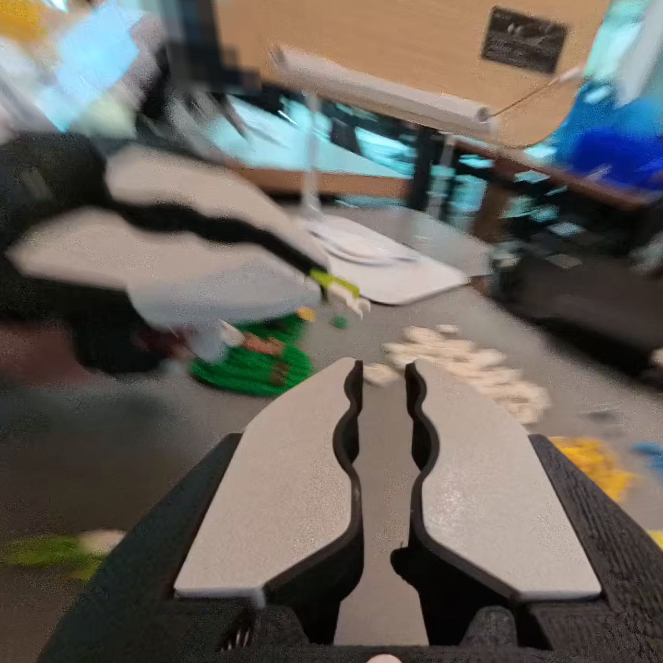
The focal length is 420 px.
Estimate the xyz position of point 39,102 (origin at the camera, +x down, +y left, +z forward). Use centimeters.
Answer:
(-23.7, 30.8, 55.0)

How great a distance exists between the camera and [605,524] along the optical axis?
63mm

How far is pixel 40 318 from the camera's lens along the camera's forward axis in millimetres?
144

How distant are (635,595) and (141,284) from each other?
0.457 ft

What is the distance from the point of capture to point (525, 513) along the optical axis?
68 mm

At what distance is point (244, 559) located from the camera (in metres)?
0.066

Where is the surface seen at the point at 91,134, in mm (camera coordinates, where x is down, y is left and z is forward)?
(-72, 89, 190)

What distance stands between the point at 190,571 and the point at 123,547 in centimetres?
1.4

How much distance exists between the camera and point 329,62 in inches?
17.04

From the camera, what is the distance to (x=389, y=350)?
338mm

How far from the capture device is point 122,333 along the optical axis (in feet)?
0.499

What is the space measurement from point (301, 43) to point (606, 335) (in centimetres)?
38.5

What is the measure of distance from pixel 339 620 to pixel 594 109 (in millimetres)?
2173

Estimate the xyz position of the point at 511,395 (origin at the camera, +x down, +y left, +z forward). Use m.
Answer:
(0.050, -0.135, 0.291)

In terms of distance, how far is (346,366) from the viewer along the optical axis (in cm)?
12.1

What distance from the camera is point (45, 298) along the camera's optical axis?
0.139 meters

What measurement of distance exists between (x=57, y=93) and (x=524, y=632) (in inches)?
27.01
